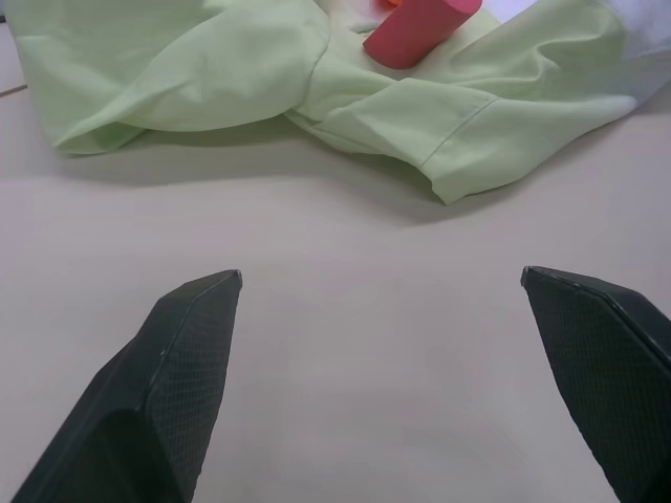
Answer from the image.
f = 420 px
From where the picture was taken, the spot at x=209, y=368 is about 7.7 cm away.
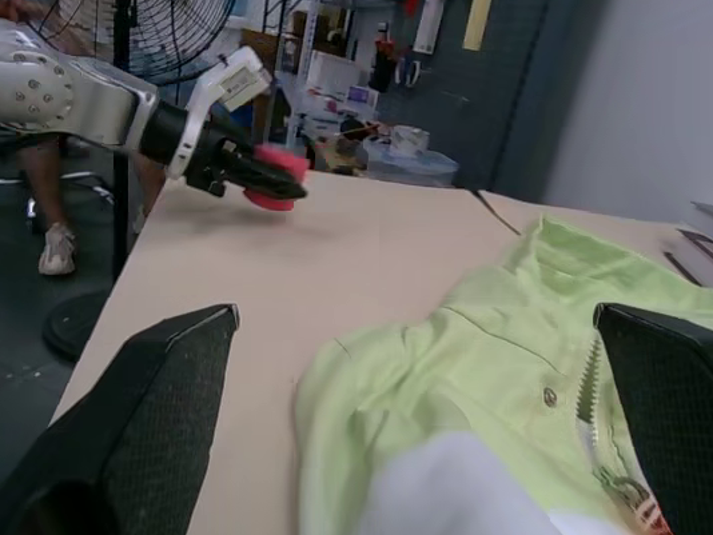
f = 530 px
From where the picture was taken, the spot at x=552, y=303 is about 37.7 cm away.
